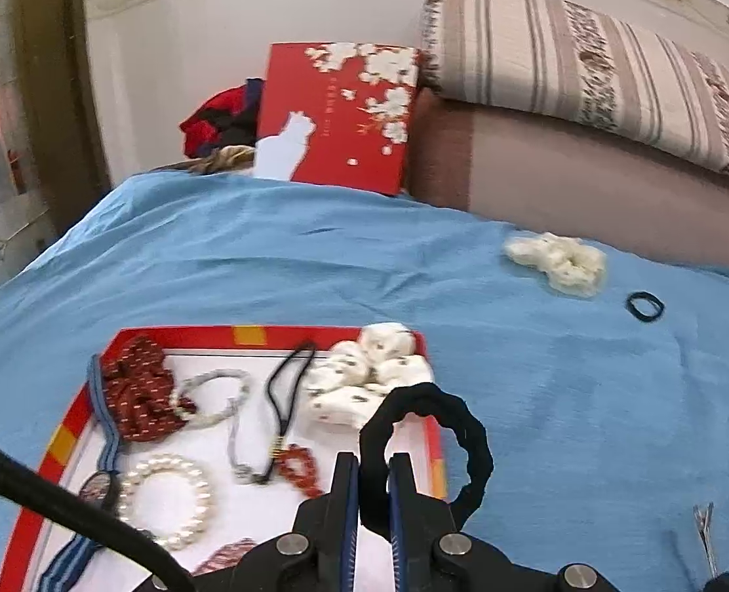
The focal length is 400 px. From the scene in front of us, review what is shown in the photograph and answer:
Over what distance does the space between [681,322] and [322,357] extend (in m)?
0.43

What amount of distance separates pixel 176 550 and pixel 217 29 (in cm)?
104.0

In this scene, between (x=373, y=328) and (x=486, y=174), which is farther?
(x=486, y=174)

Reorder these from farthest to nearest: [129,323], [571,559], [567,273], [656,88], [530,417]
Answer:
[656,88] → [567,273] → [129,323] → [530,417] → [571,559]

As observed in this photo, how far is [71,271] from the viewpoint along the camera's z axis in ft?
1.47

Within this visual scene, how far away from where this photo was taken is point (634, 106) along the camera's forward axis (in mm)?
460

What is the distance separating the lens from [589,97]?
0.47m

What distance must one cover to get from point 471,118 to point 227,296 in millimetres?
455

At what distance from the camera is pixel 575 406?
0.28 metres

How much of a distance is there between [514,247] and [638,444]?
27.1 centimetres

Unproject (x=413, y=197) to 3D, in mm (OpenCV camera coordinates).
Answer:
(80, -165, 652)

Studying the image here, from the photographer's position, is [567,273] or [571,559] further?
[567,273]

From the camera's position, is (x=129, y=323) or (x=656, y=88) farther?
(x=656, y=88)

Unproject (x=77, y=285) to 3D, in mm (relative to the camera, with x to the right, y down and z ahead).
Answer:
(-362, -29, 419)

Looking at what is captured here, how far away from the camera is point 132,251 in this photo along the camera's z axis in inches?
19.07

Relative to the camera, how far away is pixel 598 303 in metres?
0.41

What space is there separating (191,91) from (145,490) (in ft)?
3.29

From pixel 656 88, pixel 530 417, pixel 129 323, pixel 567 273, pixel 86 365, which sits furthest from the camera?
pixel 656 88

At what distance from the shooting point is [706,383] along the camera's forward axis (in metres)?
0.30

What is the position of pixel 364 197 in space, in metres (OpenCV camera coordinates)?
(0.000, -0.146, 0.583)

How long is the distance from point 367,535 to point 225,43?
1.03 metres

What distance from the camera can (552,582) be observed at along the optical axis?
0.195 ft

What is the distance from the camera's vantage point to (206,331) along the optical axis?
315mm
